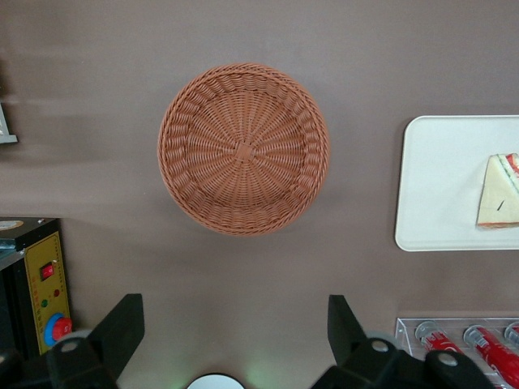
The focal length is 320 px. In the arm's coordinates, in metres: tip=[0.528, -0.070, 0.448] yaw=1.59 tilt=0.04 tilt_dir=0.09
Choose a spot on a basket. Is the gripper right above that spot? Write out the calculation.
Basket: at (242, 149)
Where the gripper would land: (253, 179)
Error right in the image ≈ -0.018 m
Error up in the image ≈ 0.056 m
Image right, in the arm's axes = (cos(yaw), sin(yaw)) = (cos(1.59), sin(1.59)) = (-0.019, 1.000)
Image up, in the arm's axes = (-sin(yaw), cos(yaw)) = (-1.000, -0.019)
Move = error right * image right + error up * image up = -0.018 * (-0.019, 1.000) + 0.056 * (-1.000, -0.019) = (-0.056, -0.019) m
Goal = tip + move = (0.528, -0.070) + (-0.056, -0.019) = (0.472, -0.089) m
Length of the move = sqrt((-0.056)^2 + (-0.019)^2) = 0.059 m
Lined up (within 0.02 m)? 0.059 >= 0.02, so no
